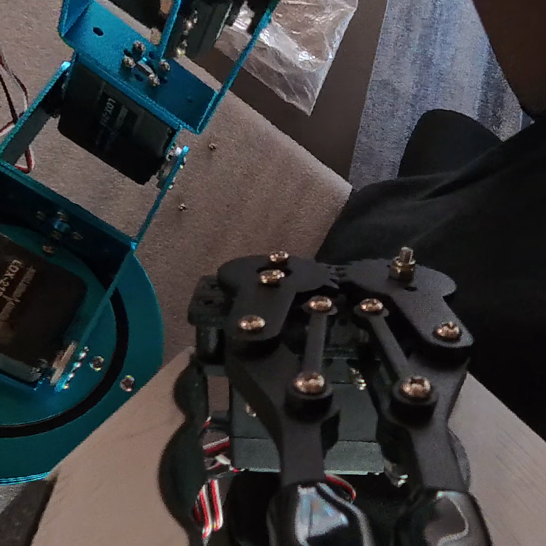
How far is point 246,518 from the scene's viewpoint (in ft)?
0.922

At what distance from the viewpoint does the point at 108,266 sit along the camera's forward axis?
0.245 metres

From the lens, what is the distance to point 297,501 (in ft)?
0.219

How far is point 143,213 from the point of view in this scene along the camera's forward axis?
343 mm

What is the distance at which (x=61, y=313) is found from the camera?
206 mm

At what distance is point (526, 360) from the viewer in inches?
8.58
